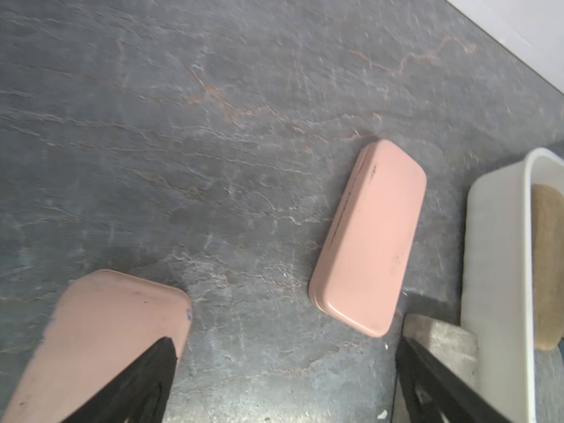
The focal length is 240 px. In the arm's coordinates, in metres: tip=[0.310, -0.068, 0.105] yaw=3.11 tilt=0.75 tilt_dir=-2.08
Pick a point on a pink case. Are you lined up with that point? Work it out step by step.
Pink case: at (104, 339)
Going straight down, the gripper lands at: (235, 303)
Offset right in the picture ≈ -0.076 m
Offset up in the picture ≈ -0.008 m
Picture right, in the arm's axes = (cos(yaw), sin(yaw)) = (cos(3.11), sin(3.11)) = (-1.000, 0.032)
Picture up, in the arm's axes = (-sin(yaw), cos(yaw)) = (-0.032, -1.000)
Move = offset right × picture right + offset up × picture up = -0.076 × (-1.000, 0.032) + (-0.008) × (-0.032, -1.000) = (0.076, 0.006) m
New position = tip + move = (0.310, -0.068) + (0.076, 0.006) = (0.386, -0.062) m
Distance to move = √(0.076² + 0.006²) = 0.076 m
Lined up (within 0.02 m)? 0.076 ≥ 0.02, so no
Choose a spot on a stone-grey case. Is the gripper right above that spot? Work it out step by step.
Stone-grey case: at (442, 342)
Going straight down, the gripper lands at: (235, 303)
Offset right in the picture ≈ 0.178 m
Offset up in the picture ≈ -0.037 m
Picture right, in the arm's axes = (cos(yaw), sin(yaw)) = (cos(3.11), sin(3.11)) = (-1.000, 0.032)
Picture up, in the arm's axes = (-sin(yaw), cos(yaw)) = (-0.032, -1.000)
Move = offset right × picture right + offset up × picture up = 0.178 × (-1.000, 0.032) + (-0.037) × (-0.032, -1.000) = (-0.177, 0.043) m
New position = tip + move = (0.310, -0.068) + (-0.177, 0.043) = (0.133, -0.025) m
Distance to move = √((-0.177)² + 0.043²) = 0.182 m
Lined up (within 0.02 m)? 0.182 ≥ 0.02, so no
